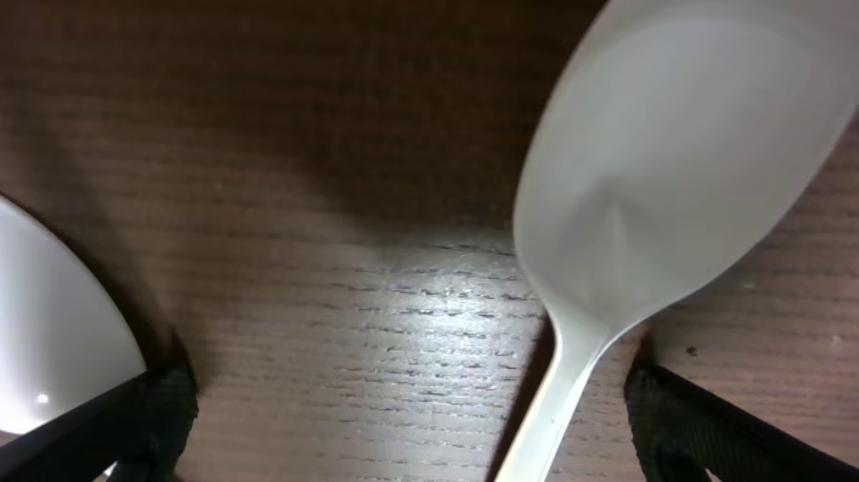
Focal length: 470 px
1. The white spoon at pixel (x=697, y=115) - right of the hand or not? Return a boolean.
true
